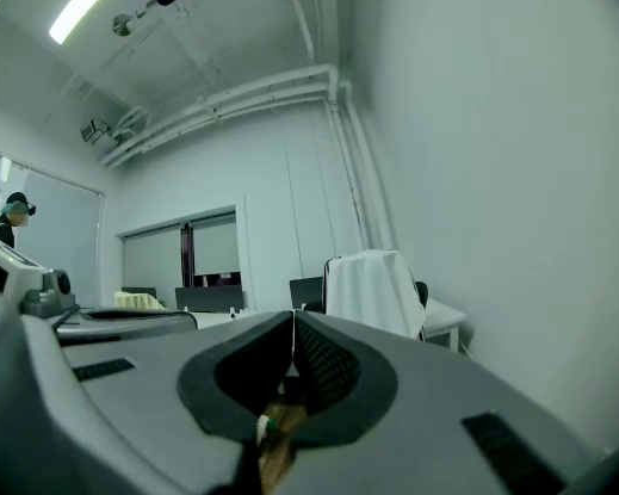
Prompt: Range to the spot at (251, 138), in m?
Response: 1.67 m

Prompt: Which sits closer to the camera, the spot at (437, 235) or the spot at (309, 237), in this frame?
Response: the spot at (437, 235)

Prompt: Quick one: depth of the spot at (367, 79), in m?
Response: 1.36 m

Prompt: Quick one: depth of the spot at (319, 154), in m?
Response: 1.59 m

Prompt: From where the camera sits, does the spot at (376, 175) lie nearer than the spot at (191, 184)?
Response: yes

